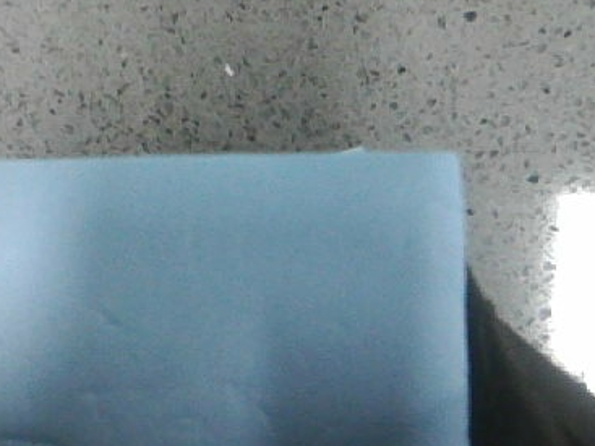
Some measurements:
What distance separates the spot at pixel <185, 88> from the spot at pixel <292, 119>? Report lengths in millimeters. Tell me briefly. About 33 mm.
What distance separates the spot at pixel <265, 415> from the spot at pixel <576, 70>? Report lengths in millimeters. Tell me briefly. About 158 mm.
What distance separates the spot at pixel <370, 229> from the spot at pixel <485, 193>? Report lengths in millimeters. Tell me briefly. About 132 mm.
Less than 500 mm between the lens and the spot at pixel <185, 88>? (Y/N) Y.
